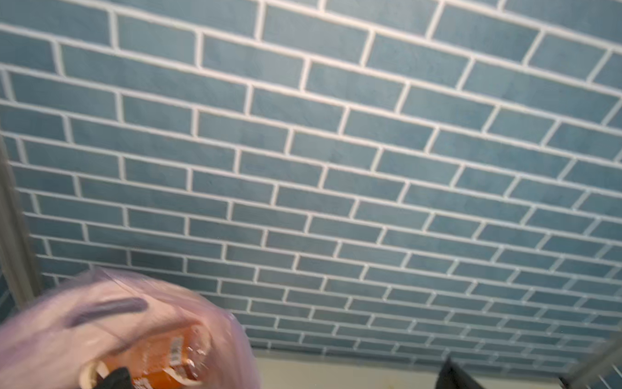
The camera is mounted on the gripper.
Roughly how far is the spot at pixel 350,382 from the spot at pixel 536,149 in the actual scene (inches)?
20.3
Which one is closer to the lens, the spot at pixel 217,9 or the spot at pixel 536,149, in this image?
spot at pixel 217,9
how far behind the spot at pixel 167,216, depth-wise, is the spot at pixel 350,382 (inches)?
7.5
